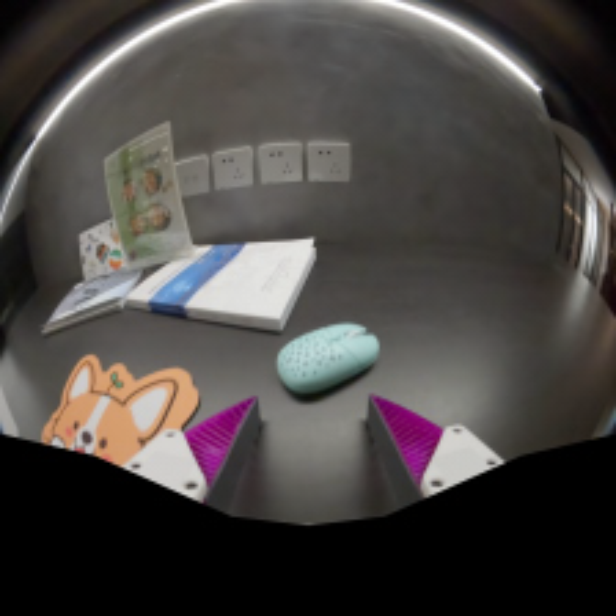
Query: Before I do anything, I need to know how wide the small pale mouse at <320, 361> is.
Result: approx. 5.6 cm
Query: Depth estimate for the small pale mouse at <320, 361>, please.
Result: approx. 21.1 cm
